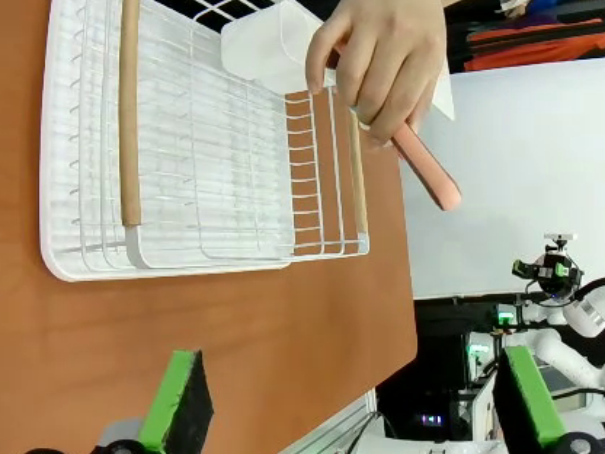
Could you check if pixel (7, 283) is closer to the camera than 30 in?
Yes
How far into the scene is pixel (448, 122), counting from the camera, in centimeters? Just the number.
195
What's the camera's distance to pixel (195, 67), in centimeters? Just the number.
64
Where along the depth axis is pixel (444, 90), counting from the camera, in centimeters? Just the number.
175
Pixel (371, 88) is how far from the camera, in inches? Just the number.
15
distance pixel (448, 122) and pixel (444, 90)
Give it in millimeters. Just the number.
224
